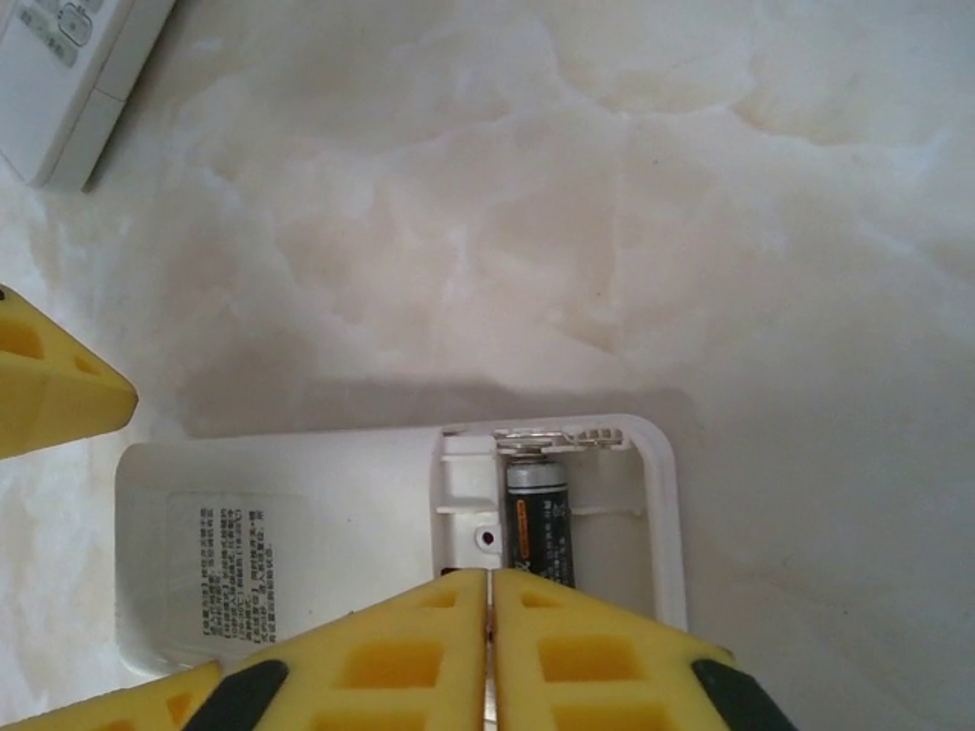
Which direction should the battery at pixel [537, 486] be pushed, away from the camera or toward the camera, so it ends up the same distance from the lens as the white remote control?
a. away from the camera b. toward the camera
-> a.
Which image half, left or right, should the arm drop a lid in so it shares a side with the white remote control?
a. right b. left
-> b.
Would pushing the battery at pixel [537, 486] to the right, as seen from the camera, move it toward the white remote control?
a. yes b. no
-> b.
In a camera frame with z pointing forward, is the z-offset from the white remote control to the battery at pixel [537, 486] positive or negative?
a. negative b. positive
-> a.
